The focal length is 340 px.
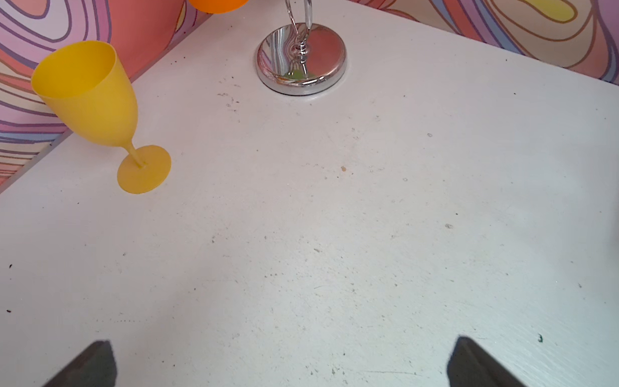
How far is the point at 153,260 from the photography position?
15.18 inches

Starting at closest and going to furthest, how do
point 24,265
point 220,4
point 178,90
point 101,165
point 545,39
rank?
point 220,4 < point 24,265 < point 101,165 < point 178,90 < point 545,39

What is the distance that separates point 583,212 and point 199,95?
0.518 metres

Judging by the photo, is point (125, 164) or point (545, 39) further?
point (545, 39)

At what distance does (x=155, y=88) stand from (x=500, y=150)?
20.22 inches

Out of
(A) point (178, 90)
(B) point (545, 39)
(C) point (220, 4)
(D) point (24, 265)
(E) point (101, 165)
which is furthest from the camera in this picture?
(B) point (545, 39)

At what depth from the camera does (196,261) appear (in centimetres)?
38.6

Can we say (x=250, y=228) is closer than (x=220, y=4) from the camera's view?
No

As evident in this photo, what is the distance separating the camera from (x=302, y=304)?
1.193ft

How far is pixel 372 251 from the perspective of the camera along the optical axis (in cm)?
39.1

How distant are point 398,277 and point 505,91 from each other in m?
0.312

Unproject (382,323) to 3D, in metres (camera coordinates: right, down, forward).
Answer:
(0.071, 0.120, 0.356)

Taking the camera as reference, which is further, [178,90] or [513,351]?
[178,90]

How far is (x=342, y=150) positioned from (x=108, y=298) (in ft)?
1.082

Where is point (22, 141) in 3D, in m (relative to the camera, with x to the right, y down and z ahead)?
(-0.436, -0.074, 0.463)

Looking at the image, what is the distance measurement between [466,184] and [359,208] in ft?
0.434

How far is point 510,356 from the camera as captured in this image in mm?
343

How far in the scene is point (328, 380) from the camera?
0.331 meters

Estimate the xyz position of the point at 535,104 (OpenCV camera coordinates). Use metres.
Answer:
(0.305, -0.116, 0.487)

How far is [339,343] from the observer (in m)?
0.346

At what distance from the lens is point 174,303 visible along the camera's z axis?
36.3cm

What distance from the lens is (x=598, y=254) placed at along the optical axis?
0.388m

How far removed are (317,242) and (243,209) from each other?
0.100m
